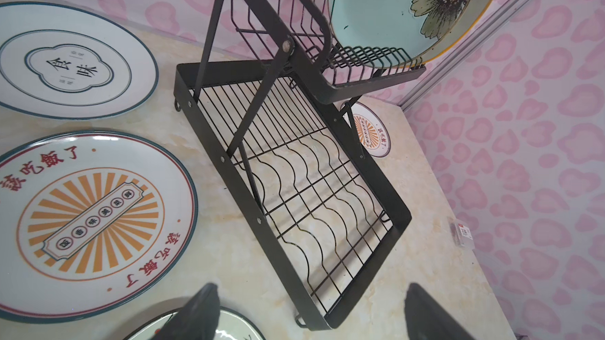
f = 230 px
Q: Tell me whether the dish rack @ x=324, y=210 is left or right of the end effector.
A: right
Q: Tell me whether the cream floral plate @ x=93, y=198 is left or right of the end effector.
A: left
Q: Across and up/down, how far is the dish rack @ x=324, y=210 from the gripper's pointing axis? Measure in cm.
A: right 3 cm, then down 17 cm
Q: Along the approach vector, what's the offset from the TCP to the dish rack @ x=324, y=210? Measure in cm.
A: 28 cm
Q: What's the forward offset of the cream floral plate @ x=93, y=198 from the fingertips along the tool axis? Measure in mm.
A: 167 mm
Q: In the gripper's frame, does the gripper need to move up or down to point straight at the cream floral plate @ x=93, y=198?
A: down
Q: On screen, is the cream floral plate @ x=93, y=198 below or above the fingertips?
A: above
